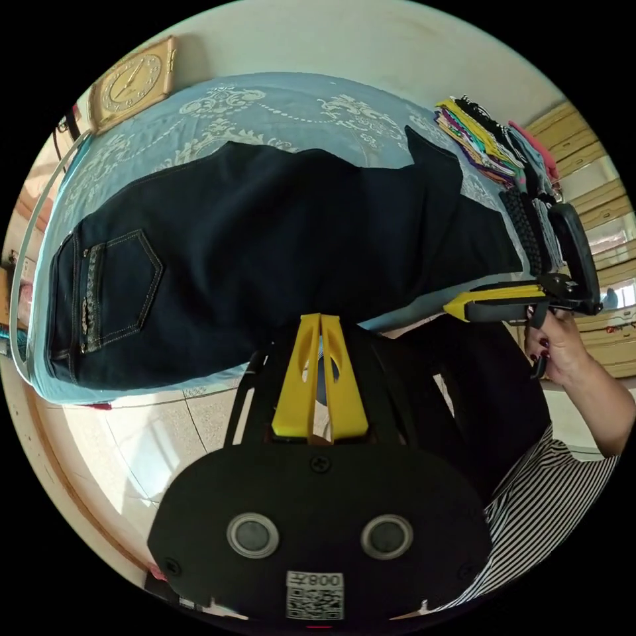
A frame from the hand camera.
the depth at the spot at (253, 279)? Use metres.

It's 0.280 metres away.

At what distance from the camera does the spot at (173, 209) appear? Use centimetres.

Roughly 24.1 centimetres.

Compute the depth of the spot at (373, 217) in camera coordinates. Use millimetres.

About 347 millimetres.

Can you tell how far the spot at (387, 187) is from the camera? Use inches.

Maybe 13.9 inches.

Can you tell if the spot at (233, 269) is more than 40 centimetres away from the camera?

No.

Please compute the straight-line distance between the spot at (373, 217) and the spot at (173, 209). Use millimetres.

I'd say 397 millimetres.

